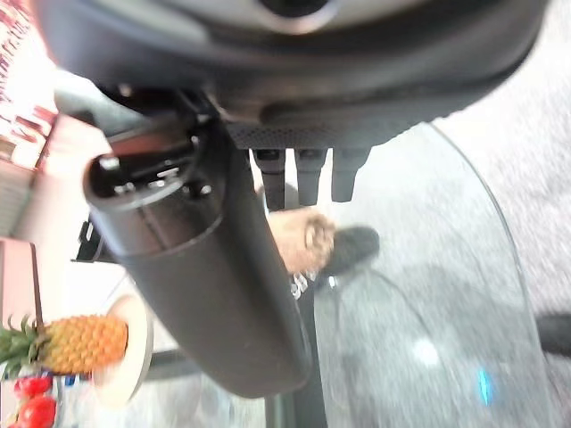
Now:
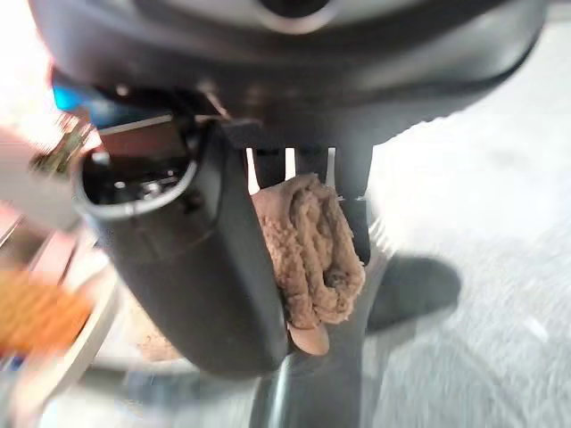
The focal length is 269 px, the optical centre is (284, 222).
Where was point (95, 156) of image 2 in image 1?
on the gripper
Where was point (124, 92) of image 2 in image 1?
on the gripper
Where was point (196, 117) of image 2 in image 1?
on the gripper
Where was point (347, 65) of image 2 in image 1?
on the gripper
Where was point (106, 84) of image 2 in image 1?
on the gripper
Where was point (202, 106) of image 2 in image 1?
on the gripper
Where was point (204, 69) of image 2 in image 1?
on the gripper
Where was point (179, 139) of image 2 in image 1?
on the gripper
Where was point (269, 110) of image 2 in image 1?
on the gripper
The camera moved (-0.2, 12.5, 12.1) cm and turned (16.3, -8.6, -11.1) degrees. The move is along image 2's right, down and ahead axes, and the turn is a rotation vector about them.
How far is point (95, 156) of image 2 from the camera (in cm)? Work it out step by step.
Same point in image 1: it moves with the camera, so can't triangulate
Estimated depth ≈ 5.9 cm
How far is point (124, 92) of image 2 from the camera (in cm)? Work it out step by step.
Same point in image 1: it moves with the camera, so can't triangulate
Estimated depth ≈ 5.2 cm
